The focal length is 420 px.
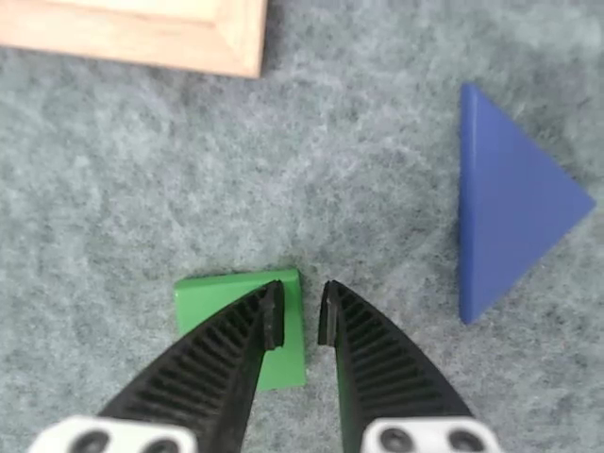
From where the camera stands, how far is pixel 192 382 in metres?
0.086

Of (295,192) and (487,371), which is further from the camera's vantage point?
(487,371)

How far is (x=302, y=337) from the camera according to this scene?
12.8 centimetres

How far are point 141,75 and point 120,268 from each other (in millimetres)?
55

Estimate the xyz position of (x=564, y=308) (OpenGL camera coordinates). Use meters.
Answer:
(0.081, -0.026, -0.136)

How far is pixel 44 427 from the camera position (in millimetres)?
142

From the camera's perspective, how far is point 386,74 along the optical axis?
112 mm

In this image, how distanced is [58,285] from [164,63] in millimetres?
73

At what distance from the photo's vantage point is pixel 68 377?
136 mm

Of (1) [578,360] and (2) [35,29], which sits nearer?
(2) [35,29]

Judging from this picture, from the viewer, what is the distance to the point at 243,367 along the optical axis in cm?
9.3

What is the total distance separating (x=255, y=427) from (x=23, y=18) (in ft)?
0.439

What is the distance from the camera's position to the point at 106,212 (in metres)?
0.120

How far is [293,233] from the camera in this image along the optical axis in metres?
0.124

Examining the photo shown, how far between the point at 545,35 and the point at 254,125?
79mm

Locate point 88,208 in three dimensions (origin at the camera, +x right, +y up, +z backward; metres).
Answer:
(-0.063, 0.005, -0.120)

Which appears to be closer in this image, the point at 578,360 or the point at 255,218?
the point at 255,218

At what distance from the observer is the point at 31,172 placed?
116mm

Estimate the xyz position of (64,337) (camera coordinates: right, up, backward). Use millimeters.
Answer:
(-76, -34, -132)

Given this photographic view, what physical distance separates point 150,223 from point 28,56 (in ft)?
0.168

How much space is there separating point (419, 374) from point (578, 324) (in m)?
0.081
